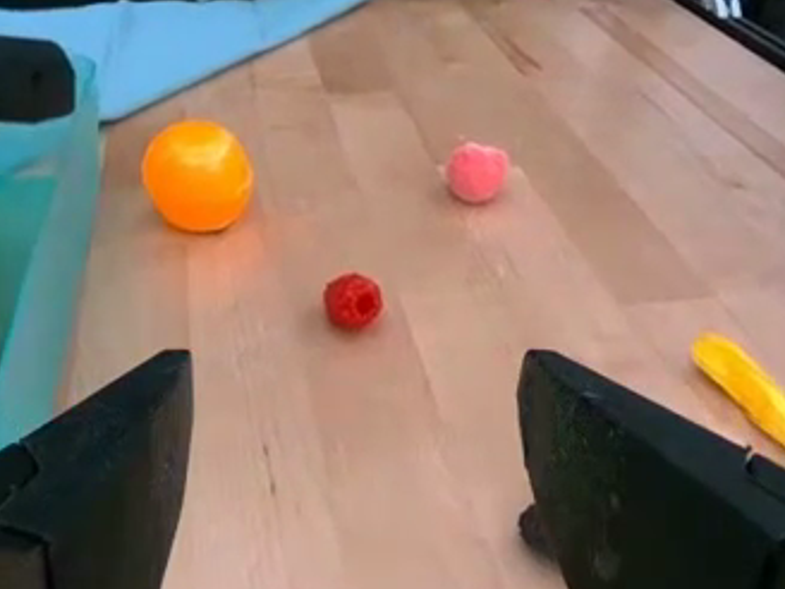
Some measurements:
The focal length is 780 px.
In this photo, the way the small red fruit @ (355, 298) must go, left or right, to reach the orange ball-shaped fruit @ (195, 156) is left.
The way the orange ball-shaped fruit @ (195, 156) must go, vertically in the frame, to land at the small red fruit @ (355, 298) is down.
